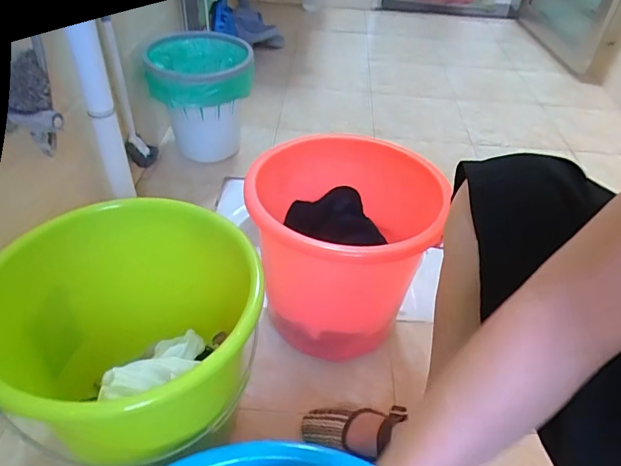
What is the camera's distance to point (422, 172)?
2.595 ft

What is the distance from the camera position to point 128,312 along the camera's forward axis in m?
0.676

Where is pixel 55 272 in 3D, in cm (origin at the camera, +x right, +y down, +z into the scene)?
(-34.6, 5.3, 61.8)

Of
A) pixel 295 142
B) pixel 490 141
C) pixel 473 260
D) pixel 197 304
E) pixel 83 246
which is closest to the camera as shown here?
pixel 473 260

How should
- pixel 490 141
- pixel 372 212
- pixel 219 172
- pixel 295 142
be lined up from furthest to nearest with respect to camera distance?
pixel 490 141 → pixel 219 172 → pixel 372 212 → pixel 295 142

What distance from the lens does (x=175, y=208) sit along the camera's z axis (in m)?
0.599

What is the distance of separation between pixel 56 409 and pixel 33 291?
0.263 meters

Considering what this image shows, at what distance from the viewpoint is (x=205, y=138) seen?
1.162 m

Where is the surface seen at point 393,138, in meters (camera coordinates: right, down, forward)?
(0.268, -0.306, 1.468)

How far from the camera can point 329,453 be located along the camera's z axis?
0.524m

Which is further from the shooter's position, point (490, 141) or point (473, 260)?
point (490, 141)

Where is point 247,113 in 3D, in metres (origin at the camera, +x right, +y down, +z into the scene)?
(-0.178, -0.338, 1.290)

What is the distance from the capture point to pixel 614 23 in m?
1.662

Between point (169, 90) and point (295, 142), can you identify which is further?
point (169, 90)

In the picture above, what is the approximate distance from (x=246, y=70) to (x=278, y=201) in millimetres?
400

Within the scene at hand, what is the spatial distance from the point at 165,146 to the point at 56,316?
26.24 inches

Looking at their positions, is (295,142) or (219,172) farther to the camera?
(219,172)

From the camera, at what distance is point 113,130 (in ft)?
2.814

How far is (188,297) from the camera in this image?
66.9cm

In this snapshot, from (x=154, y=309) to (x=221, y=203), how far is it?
479 millimetres

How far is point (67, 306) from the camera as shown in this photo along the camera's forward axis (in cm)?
64.2

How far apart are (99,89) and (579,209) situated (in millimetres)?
756

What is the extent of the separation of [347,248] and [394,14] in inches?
68.56
